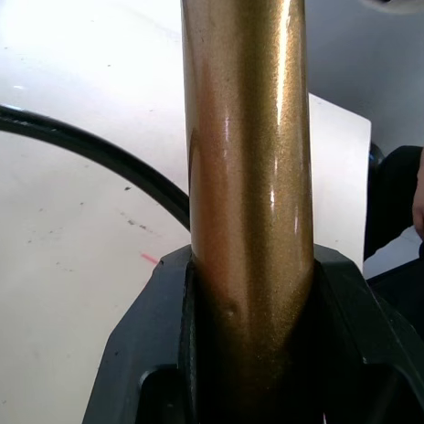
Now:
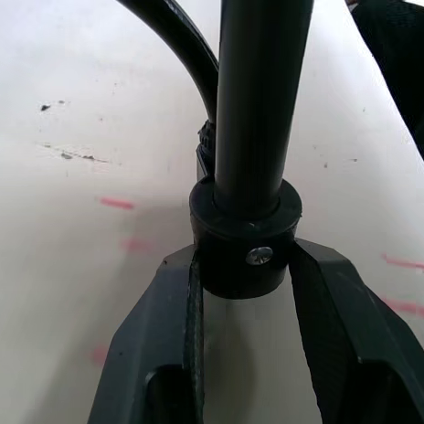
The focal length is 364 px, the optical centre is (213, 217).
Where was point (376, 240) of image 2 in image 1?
hidden
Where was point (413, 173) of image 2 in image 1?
hidden
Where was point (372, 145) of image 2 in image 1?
hidden
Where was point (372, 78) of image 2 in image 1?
[354, 218]
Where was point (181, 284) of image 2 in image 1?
on the gripper
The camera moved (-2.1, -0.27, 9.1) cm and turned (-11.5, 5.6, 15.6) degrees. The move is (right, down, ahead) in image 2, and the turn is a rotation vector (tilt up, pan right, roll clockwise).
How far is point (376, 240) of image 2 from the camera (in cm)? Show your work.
In image 1: hidden, so can't triangulate
Depth ≈ 13.4 cm
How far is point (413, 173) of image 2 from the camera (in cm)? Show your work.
In image 1: hidden, so can't triangulate
Depth ≈ 17.0 cm
